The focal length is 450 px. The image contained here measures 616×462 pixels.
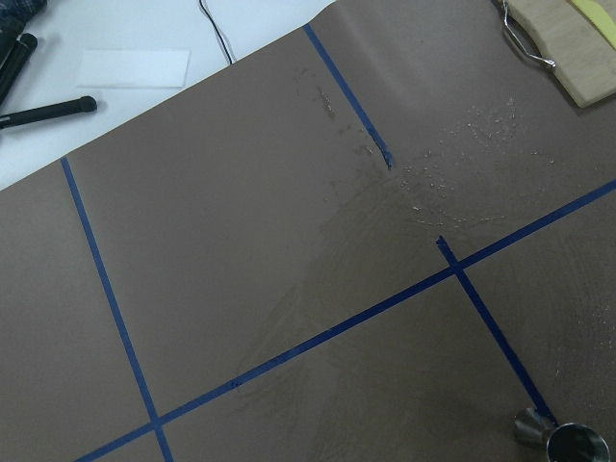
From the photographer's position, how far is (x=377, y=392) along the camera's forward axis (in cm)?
50.2

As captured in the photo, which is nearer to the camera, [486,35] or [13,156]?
[486,35]

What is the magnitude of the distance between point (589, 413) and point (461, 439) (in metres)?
0.134

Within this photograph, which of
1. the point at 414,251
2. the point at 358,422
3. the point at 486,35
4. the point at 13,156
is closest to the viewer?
the point at 358,422

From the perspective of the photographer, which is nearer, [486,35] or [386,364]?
[386,364]

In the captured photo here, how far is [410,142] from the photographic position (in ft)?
1.852

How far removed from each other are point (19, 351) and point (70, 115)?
1.357ft

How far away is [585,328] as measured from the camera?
48.3 centimetres

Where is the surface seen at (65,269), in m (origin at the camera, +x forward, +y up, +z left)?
(0.600, -0.048, 0.325)

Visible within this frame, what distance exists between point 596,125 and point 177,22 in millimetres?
676

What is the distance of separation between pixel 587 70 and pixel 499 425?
16.70 inches

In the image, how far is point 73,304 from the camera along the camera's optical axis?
0.586 meters

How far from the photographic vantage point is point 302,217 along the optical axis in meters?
0.564

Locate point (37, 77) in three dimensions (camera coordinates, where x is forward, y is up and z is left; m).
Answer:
(0.813, 0.285, 0.495)

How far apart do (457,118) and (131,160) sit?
1.442 ft

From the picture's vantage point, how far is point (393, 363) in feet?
1.661

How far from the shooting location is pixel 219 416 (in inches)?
20.60

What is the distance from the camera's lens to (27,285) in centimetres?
60.3

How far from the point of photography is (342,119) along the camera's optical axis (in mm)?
587

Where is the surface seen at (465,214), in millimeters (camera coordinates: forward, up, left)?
(533, 23, -187)

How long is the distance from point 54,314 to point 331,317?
366 millimetres

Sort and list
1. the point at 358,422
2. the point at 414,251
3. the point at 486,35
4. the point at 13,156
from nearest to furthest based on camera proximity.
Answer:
the point at 358,422 < the point at 414,251 < the point at 486,35 < the point at 13,156
